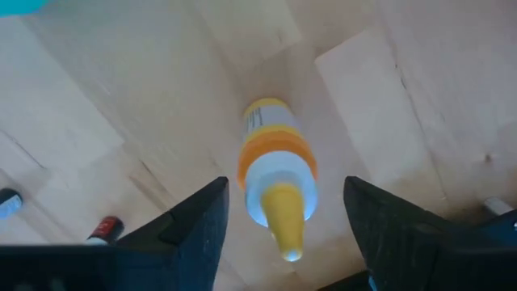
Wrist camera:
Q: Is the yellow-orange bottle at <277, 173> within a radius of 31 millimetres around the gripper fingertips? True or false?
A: True.
